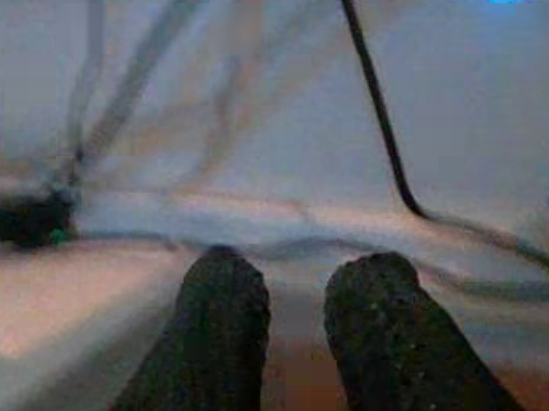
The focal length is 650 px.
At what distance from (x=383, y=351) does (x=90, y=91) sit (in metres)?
0.429

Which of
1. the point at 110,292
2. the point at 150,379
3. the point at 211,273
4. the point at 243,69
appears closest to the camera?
the point at 150,379

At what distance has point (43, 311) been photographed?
0.341 m

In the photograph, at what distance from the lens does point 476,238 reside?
39.6 cm

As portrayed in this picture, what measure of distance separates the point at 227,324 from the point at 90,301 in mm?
291

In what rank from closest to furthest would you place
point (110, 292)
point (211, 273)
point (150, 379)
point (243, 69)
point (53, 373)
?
point (150, 379) < point (211, 273) < point (53, 373) < point (110, 292) < point (243, 69)

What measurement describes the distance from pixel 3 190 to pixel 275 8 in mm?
248

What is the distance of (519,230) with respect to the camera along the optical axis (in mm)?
390

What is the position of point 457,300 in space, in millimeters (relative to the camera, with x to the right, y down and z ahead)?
(102, 54, 357)

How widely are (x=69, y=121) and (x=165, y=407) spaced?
443 millimetres

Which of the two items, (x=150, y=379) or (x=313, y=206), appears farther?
(x=313, y=206)

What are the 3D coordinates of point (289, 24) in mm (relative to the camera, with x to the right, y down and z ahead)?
(9, -114, 407)

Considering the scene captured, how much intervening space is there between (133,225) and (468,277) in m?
0.237

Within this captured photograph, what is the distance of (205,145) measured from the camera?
0.455 meters

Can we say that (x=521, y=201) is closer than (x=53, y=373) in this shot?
No

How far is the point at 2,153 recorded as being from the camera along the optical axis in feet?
1.646

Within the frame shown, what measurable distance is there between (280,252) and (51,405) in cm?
20.3

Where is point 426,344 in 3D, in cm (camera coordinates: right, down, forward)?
(1.8, 1.6, 7.5)

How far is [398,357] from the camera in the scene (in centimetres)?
7.3

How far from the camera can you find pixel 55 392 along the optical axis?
26.5 cm

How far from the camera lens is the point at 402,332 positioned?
0.077m

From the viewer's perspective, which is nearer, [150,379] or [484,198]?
[150,379]

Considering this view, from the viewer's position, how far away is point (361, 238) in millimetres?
420
